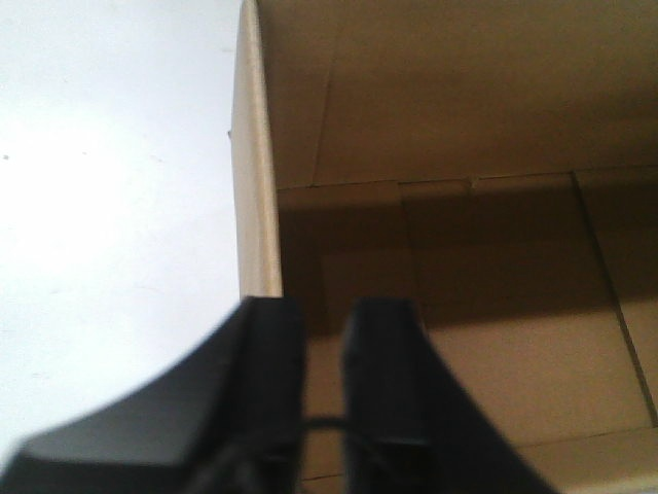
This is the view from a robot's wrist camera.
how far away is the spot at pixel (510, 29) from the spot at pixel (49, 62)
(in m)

Approximately 0.465 m.

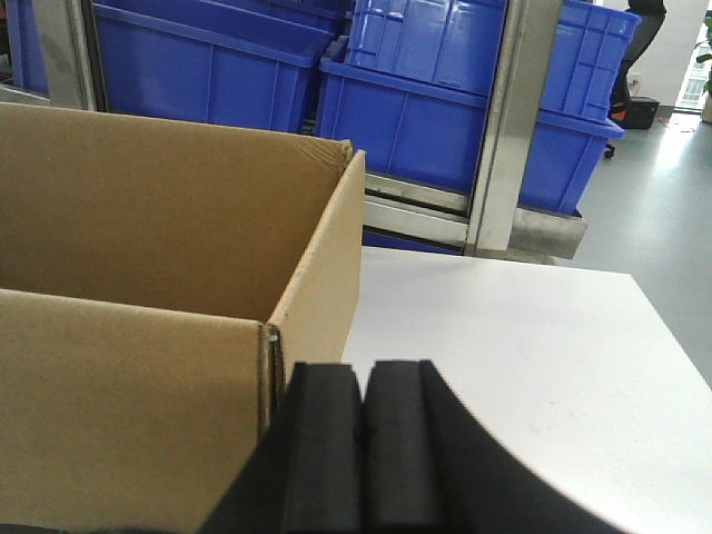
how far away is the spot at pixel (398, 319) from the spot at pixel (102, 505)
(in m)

Approximately 0.467 m.

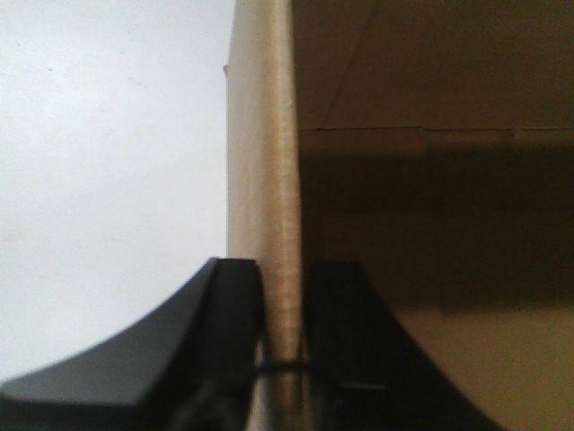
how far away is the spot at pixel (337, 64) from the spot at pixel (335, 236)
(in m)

Approximately 0.143 m.

